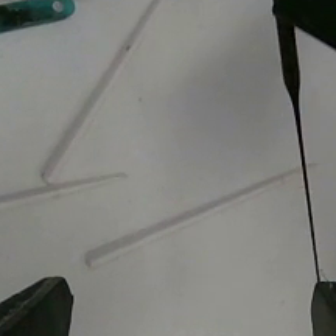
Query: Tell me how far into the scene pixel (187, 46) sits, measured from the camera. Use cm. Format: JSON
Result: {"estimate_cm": 41.0}
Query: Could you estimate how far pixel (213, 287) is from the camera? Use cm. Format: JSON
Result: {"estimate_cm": 40.9}
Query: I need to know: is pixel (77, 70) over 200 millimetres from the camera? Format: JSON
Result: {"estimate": true}
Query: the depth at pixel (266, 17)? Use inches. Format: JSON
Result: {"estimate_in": 18.4}
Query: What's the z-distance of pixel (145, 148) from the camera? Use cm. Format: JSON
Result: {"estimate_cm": 37.9}
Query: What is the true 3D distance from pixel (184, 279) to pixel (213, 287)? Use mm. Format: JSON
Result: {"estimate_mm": 28}
